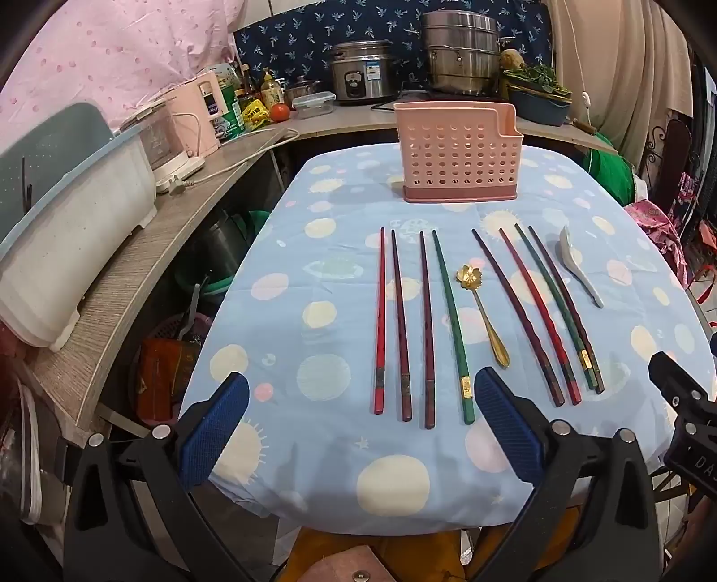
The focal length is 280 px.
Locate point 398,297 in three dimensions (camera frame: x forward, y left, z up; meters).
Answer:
(0.279, -0.040, -0.007)

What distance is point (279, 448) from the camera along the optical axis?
19.1cm

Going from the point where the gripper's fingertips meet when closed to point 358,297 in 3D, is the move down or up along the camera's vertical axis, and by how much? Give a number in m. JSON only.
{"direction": "up", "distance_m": 0.028}

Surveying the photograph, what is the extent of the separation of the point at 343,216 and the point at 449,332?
239mm

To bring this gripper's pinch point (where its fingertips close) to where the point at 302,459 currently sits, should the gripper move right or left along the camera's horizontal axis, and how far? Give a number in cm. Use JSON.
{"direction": "left", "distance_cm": 4.4}

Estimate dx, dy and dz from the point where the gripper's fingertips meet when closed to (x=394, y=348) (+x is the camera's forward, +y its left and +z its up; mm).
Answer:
(111, -32, -17)

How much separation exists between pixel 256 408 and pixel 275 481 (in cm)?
7.0

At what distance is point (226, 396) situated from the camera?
8.9 centimetres

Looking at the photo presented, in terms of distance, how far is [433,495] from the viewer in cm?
15.1

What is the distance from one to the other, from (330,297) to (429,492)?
213mm

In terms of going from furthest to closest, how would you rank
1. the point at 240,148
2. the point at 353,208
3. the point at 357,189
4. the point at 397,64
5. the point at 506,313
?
1. the point at 397,64
2. the point at 240,148
3. the point at 357,189
4. the point at 353,208
5. the point at 506,313

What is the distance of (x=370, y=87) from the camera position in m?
0.777

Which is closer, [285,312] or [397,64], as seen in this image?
[285,312]

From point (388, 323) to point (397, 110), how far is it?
0.269 metres

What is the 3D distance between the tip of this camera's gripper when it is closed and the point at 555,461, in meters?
0.098

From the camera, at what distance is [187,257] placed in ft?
1.954

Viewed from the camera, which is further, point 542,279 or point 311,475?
point 542,279

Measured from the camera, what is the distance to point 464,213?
0.360 metres

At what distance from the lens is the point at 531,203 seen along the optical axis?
0.358 metres

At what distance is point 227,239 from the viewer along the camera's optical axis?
24.27 inches

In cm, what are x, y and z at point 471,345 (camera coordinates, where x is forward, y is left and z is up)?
(22.9, -10.0, -4.9)

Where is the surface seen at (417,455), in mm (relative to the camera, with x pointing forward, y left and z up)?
(175, -43, -122)

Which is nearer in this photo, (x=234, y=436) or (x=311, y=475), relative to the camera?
(x=311, y=475)

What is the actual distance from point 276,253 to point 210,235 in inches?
13.05

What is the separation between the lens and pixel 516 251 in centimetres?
29.4

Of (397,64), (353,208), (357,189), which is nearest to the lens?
(353,208)

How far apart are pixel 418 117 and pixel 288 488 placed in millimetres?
419
